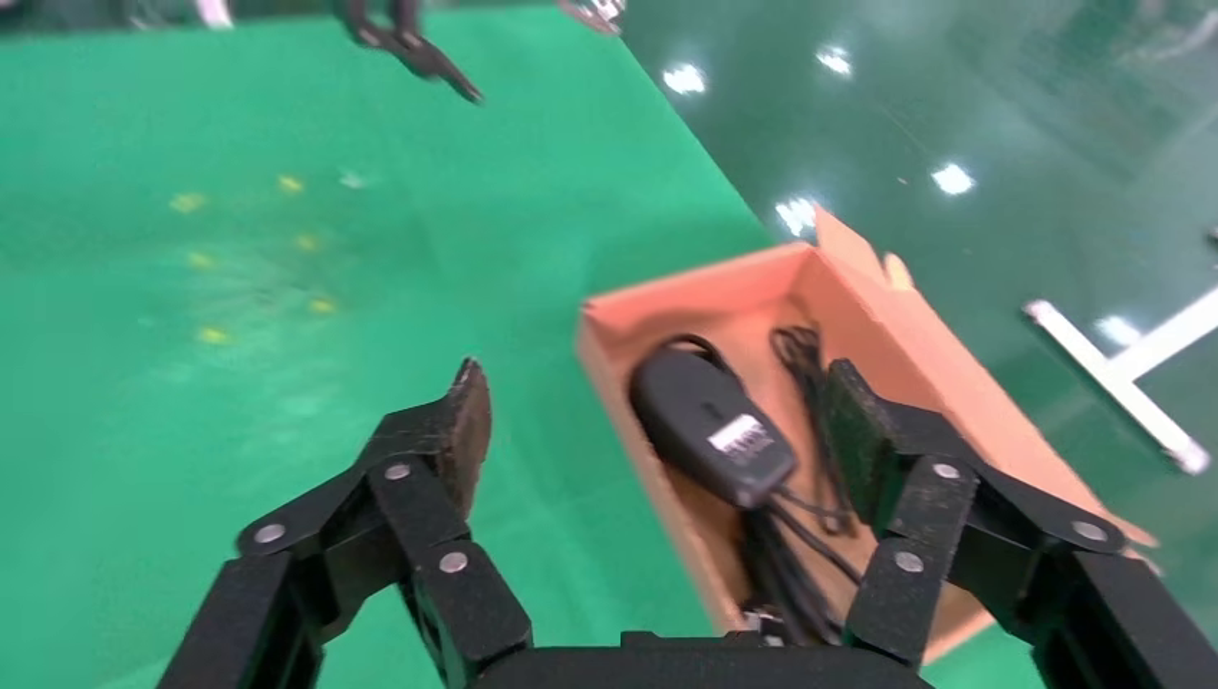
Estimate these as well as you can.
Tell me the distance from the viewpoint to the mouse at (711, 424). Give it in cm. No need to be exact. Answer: 34 centimetres
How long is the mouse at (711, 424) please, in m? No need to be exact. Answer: 0.10 metres
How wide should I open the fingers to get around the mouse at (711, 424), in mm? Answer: 56 millimetres
